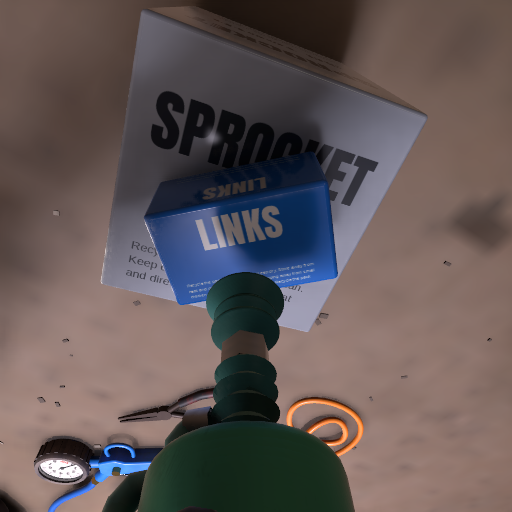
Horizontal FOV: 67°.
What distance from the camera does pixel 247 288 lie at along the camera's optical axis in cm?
11.6

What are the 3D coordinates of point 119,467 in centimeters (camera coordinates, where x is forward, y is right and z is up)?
(56.2, -19.8, -30.7)

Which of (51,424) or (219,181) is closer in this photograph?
(219,181)

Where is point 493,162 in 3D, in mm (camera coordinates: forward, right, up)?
(351, 215, 85)

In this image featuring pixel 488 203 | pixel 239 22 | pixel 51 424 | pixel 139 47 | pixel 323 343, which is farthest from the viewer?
pixel 51 424

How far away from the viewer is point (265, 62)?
148mm

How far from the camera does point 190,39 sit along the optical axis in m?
0.143

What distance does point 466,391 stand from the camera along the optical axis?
52.9cm

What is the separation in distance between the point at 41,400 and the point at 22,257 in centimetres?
23.0

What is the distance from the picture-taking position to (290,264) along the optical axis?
157 mm

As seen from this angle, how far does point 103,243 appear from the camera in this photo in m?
0.386

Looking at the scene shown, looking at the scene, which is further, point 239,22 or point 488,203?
point 488,203

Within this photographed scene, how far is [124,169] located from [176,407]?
16.66 inches

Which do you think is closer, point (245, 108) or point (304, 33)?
point (245, 108)

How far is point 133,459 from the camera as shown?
0.564m

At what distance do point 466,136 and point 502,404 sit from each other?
41.2 centimetres

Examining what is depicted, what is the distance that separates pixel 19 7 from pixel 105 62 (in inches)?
2.54

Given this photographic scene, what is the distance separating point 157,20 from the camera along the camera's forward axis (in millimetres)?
140

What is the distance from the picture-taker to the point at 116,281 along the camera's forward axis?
0.664ft

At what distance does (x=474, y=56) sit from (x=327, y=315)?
0.917ft

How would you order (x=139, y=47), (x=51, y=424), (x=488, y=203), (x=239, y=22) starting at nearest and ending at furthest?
1. (x=139, y=47)
2. (x=239, y=22)
3. (x=488, y=203)
4. (x=51, y=424)

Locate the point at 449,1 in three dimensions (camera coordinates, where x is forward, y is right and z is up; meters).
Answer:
(0.283, 0.141, 0.186)

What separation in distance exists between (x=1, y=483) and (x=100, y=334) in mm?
398
